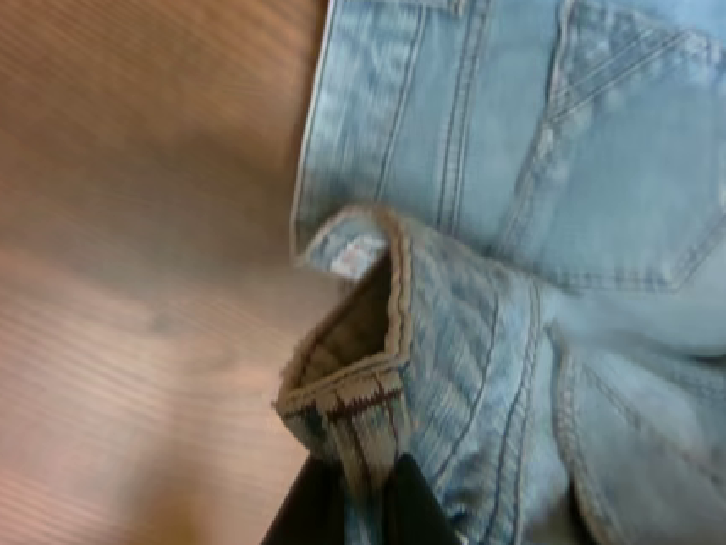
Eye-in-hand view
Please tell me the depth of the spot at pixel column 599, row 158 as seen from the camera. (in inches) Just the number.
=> 10.5
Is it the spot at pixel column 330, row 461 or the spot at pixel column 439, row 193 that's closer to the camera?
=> spot at pixel column 330, row 461
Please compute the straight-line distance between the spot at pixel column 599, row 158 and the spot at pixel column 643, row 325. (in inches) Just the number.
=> 4.0
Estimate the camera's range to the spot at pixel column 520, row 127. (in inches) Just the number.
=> 10.1
